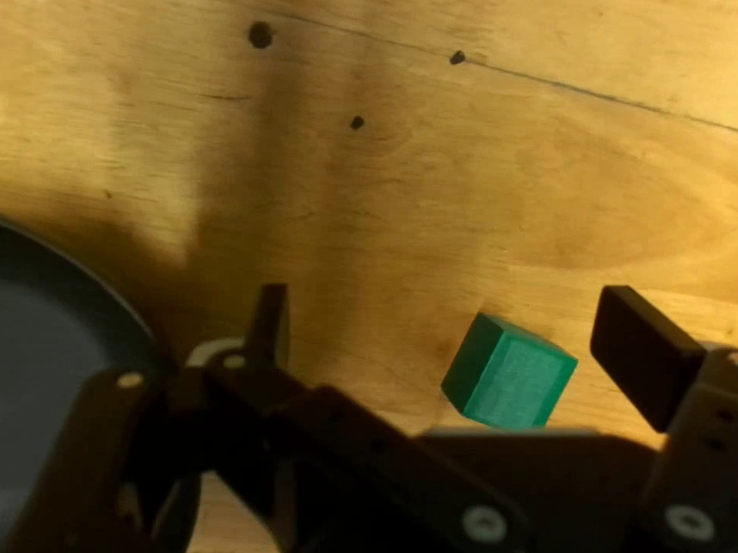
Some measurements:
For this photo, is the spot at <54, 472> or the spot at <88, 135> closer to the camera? The spot at <54, 472>.
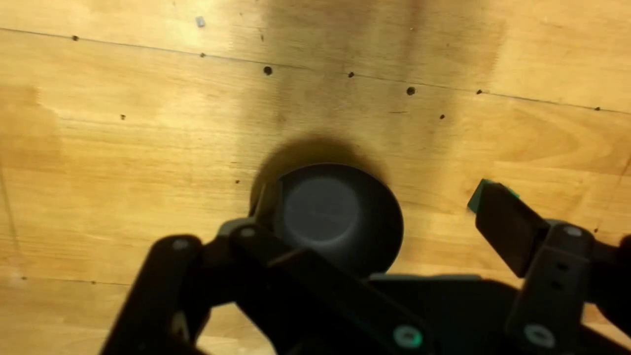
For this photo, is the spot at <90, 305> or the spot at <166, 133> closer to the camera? The spot at <166, 133>.
